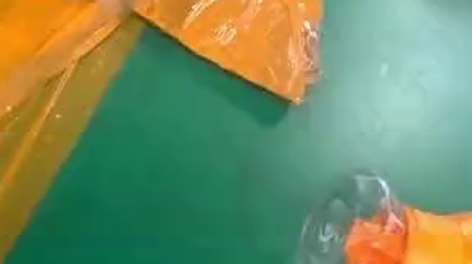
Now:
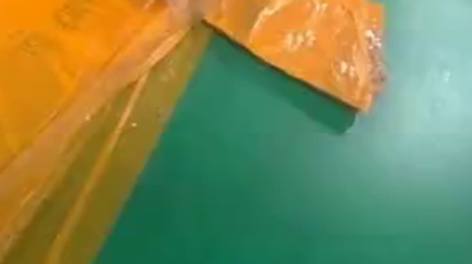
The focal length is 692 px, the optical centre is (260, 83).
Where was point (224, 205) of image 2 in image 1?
[148, 195]
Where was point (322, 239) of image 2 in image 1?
[248, 228]
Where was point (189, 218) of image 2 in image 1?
[111, 208]
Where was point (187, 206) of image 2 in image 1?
[109, 196]
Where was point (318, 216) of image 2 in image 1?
[244, 206]
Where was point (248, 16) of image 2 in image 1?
[181, 9]
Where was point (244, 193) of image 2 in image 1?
[169, 184]
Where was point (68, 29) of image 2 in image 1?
out of view
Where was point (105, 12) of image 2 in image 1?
[33, 3]
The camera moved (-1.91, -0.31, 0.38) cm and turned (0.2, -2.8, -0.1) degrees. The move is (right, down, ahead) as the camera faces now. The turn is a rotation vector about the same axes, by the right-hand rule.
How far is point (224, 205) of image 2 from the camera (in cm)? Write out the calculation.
In image 1: (148, 195)
Lens distortion: small
Corrected for the turn = (148, 195) rotated by (-0.2, 2.8, 0.1) degrees = (182, 197)
Shift in x = 182 - 224 = -42 px
Pixels from centre = 182 - 260 = -78 px
Depth = (focal length * move right - pixels from centre * move ahead) / shift = (692 * (-1.91) - (-78) * 0.38) / (-42) = (-1321.72 - (-29.64)) / (-42) = -1292.08 / (-42) = 30.8 cm
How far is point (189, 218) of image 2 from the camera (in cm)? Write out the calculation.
In image 1: (111, 208)
Lens distortion: small
Corrected for the turn = (111, 208) rotated by (-0.2, 2.8, 0.1) degrees = (146, 209)
Shift in x = 146 - 189 = -43 px
Pixels from centre = 146 - 260 = -114 px
Depth = (focal length * move right - pixels from centre * move ahead) / shift = (692 * (-1.91) - (-114) * 0.38) / (-43) = (-1321.72 - (-43.32)) / (-43) = -1278.4 / (-43) = 29.7 cm
